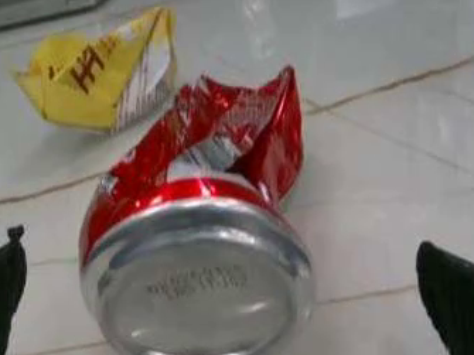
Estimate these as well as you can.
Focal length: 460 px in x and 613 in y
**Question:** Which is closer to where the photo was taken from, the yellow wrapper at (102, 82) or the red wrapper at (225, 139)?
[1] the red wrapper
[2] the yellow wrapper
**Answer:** [1]

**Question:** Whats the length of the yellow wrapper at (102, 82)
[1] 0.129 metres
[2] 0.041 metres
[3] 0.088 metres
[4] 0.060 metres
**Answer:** [3]

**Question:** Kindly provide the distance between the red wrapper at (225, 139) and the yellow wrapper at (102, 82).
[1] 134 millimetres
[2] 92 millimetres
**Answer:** [1]

